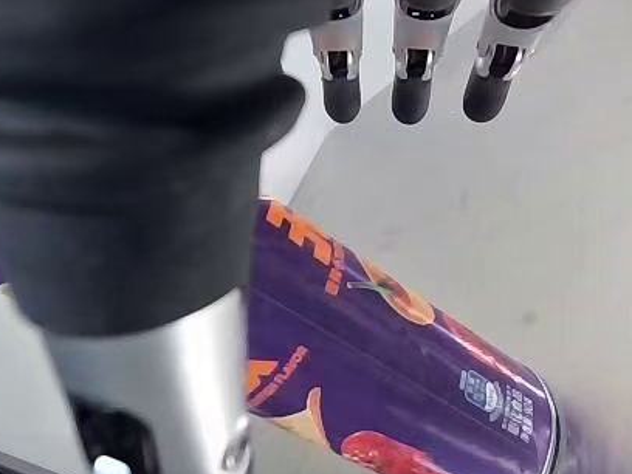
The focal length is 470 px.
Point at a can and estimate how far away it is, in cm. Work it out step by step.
Location: (364, 369)
Edges: (334, 453), (431, 303)
Apparent span = √((431 - 334)² + (453 - 303)²) = 179 px
Actual span ≈ 6.2 cm
Distance from the camera = focal length · actual span / apparent span = 470 · 6.2 / 179 = 16.3 cm
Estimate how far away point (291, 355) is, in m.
0.143
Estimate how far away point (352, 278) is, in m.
0.159
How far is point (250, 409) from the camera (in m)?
0.148
